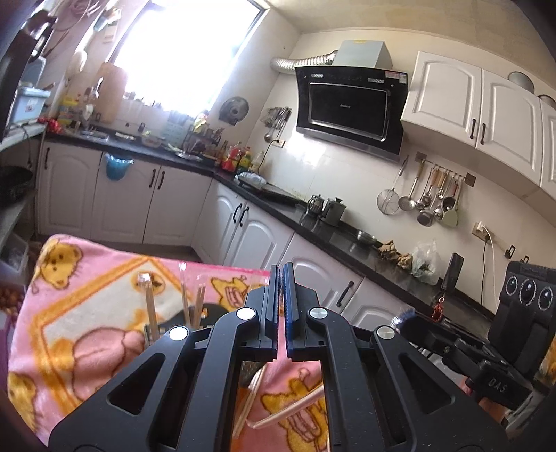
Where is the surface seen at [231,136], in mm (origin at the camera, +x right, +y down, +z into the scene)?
(-458, -851, 2004)

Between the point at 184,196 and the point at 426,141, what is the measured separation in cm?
163.4

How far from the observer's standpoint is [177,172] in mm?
1299

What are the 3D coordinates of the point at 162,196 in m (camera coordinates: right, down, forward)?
(-0.778, -0.171, 1.291)

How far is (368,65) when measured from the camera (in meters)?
1.03

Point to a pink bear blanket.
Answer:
(87, 313)

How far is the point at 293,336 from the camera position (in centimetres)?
6.8

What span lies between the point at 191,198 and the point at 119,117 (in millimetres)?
969

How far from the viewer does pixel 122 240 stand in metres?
1.20

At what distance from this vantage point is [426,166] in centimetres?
108.9

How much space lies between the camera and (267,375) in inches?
13.47

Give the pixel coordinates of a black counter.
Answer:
(348, 240)

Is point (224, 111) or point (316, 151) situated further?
point (224, 111)

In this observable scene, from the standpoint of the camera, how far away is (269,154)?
1962 mm

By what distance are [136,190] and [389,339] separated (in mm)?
1449

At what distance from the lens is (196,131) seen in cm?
167.3

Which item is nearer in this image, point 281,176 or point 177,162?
point 177,162

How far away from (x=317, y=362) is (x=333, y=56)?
6.620 feet

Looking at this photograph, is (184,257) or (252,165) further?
(252,165)
